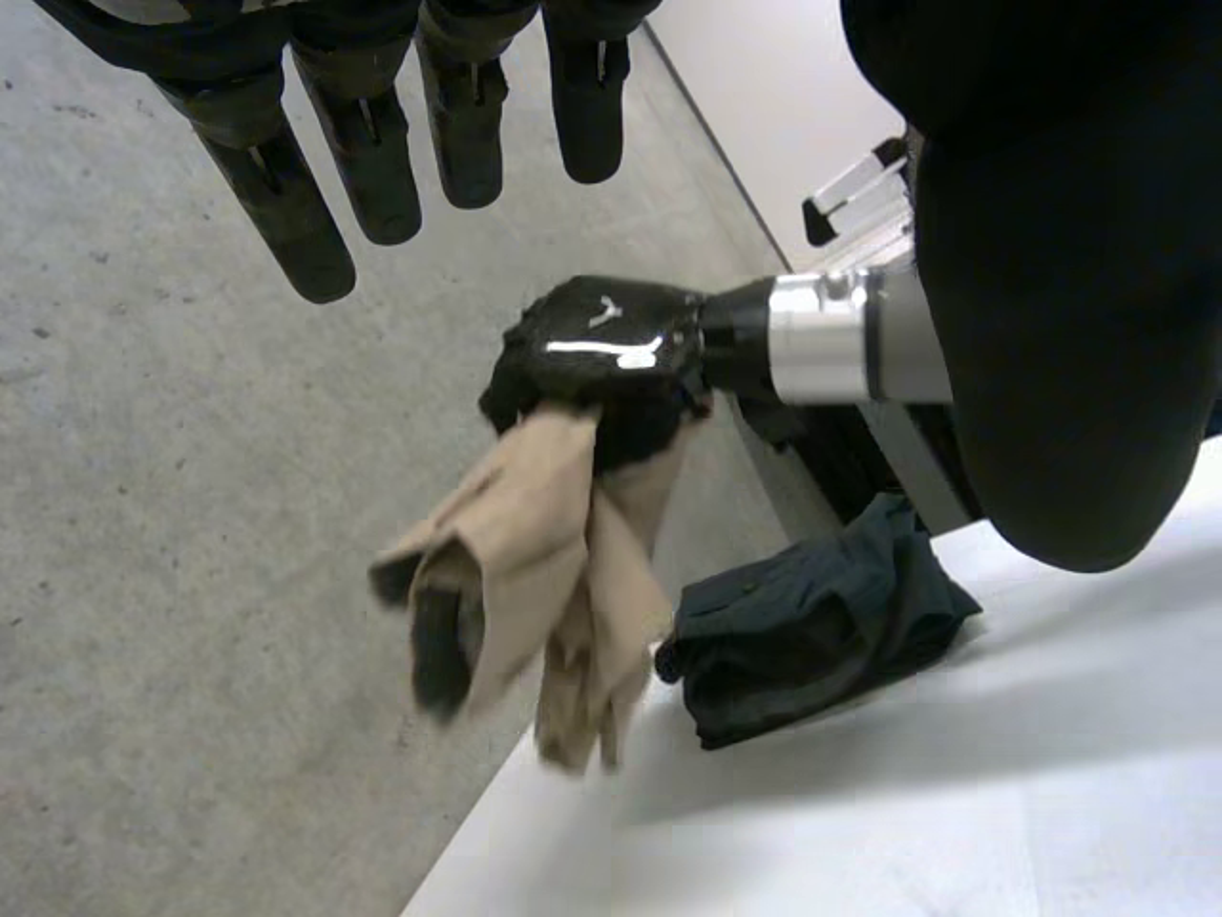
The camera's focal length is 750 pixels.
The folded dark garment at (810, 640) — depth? ~54.8 cm.
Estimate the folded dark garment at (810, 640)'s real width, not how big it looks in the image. ~21.9 cm.
